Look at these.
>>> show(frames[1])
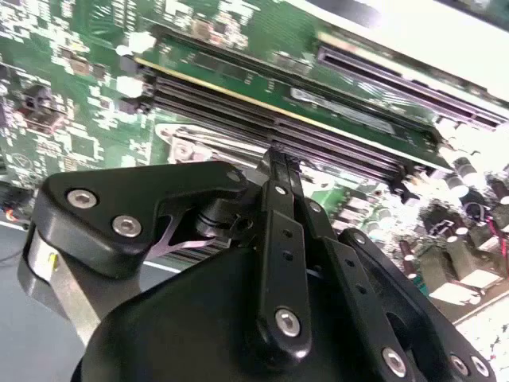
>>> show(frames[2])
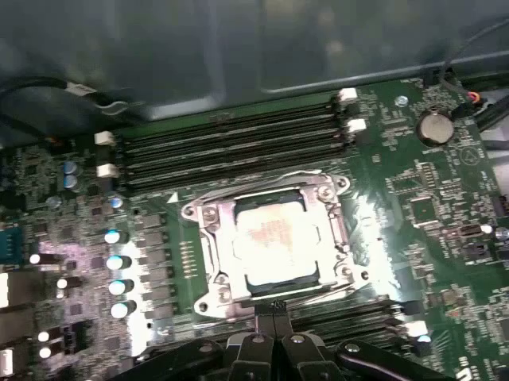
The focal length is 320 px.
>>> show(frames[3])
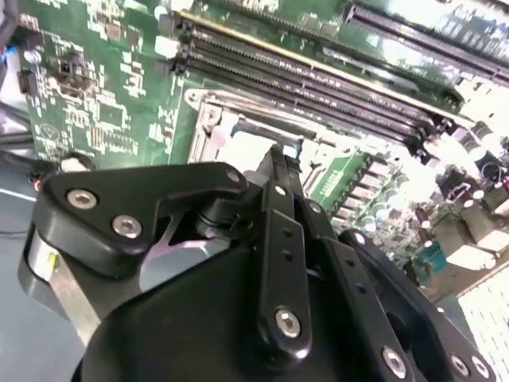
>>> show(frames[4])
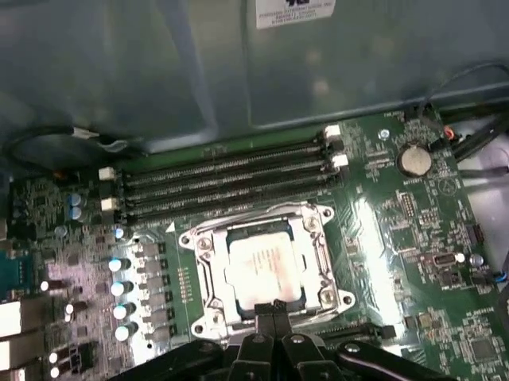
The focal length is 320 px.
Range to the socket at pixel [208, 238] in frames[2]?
7.4 inches.

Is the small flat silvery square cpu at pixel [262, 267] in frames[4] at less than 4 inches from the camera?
No.

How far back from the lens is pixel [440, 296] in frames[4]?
7.8 inches.

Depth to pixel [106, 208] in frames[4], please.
7.6 inches.

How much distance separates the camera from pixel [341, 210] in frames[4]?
8.2 inches.

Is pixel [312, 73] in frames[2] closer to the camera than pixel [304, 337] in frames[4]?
No.

